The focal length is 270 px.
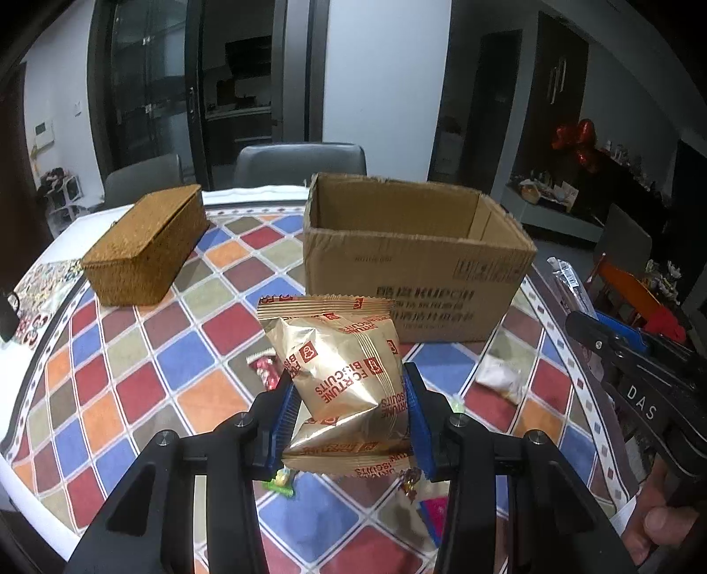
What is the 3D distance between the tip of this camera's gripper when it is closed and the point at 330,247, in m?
0.12

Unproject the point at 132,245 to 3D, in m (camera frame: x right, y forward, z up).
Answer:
(-0.316, 0.295, 0.079)

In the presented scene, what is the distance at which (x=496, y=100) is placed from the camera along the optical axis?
6.639 feet

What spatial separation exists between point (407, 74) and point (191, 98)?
116.2 cm

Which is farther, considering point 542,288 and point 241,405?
point 542,288

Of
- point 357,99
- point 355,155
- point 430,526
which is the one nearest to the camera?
point 430,526

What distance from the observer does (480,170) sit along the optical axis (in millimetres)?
2595

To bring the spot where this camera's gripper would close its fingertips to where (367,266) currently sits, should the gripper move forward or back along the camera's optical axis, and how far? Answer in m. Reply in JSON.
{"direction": "forward", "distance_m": 0.102}

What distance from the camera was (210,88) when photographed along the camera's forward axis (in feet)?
7.95

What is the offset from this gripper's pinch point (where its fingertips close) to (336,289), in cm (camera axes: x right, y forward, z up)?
(-1.3, 12.1, 4.4)

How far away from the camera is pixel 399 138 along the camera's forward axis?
4.007 ft

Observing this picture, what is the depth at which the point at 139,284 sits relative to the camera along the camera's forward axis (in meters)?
0.31

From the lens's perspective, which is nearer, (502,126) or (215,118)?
(502,126)

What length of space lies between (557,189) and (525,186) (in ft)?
1.62

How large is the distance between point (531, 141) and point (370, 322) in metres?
2.69

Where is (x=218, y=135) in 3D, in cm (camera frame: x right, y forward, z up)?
(-162.9, 262.4, 204.1)

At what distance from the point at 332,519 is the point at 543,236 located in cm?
282.8

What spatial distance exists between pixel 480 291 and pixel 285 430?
0.24 metres

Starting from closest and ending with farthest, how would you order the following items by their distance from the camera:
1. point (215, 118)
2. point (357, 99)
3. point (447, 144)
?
point (357, 99) → point (215, 118) → point (447, 144)

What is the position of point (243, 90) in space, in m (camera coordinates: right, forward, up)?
(-1.386, 2.539, 2.723)

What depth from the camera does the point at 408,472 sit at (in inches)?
7.93

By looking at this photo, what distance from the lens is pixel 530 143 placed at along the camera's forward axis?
1.74 meters

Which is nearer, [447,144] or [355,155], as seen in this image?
[355,155]

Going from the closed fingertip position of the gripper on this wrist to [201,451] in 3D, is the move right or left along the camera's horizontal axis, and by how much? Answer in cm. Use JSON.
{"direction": "left", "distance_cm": 4.4}

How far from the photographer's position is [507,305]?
27.3cm

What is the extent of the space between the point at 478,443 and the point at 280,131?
1.74 m

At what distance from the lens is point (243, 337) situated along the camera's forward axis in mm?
315
